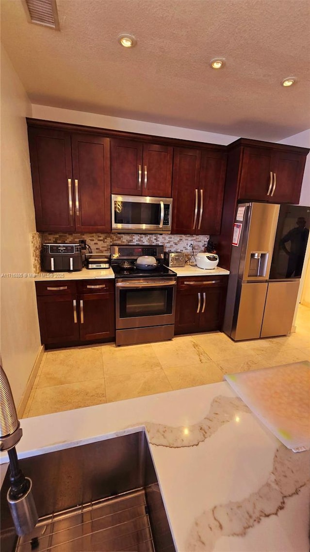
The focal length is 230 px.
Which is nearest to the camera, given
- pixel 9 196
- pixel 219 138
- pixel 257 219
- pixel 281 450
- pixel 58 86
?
pixel 281 450

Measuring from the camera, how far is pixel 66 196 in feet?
8.29

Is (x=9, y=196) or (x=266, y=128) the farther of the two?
(x=266, y=128)

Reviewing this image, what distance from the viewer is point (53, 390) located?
2.06 m

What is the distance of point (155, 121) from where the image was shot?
9.35 feet

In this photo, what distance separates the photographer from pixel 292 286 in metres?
2.99

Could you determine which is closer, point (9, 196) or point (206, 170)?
point (9, 196)

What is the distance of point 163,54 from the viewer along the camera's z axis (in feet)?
5.49

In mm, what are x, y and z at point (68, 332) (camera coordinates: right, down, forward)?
(-960, 624, 2609)

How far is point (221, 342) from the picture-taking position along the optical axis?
9.65ft

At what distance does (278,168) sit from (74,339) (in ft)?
10.3

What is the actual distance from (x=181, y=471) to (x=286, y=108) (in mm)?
3068

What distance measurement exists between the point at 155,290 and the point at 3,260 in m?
1.57

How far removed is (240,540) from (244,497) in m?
0.09

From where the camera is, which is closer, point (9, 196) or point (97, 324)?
point (9, 196)

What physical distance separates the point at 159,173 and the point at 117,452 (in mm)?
2648

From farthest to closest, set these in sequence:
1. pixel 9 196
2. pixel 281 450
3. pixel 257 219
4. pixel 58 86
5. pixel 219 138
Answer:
1. pixel 219 138
2. pixel 257 219
3. pixel 58 86
4. pixel 9 196
5. pixel 281 450

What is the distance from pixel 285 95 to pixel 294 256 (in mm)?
1669

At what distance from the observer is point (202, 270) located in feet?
9.71

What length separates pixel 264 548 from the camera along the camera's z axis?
0.52m

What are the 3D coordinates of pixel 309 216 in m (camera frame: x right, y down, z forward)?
(1.82, -0.70, 2.76)

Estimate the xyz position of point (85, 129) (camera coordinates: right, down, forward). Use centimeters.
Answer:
(-71, -150, 241)

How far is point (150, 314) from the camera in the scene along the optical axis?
2.79m
